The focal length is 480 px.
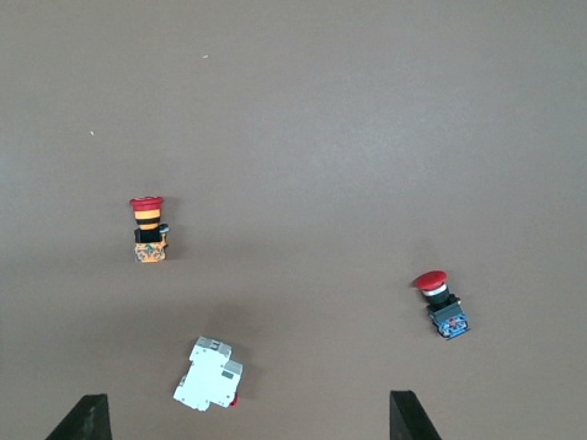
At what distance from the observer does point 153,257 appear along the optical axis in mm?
562

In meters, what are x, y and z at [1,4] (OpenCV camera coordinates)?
(-0.350, -0.259, 0.562)

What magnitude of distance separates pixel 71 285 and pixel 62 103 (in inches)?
8.88

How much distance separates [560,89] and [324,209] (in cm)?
31.7

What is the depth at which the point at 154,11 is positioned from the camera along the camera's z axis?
56.5 cm

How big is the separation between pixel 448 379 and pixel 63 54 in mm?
624

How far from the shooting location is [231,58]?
0.571 meters

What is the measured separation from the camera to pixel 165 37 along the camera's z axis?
568 millimetres

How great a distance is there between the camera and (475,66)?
1.886ft

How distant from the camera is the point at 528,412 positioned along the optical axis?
610 millimetres

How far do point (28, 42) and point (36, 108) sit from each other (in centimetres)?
7.9

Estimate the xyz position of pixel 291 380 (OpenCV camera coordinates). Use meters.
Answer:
(-0.003, 0.205, 0.603)

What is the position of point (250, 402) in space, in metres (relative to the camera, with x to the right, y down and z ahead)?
(-0.055, 0.235, 0.605)

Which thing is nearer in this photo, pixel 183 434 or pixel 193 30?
pixel 193 30

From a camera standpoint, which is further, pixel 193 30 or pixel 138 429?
pixel 138 429

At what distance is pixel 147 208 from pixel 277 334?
224 mm

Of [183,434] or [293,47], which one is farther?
[183,434]

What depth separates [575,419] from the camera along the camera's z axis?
61.1 centimetres

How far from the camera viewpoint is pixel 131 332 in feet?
1.954

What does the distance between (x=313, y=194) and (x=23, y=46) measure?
394mm

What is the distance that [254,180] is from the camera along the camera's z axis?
58.3cm
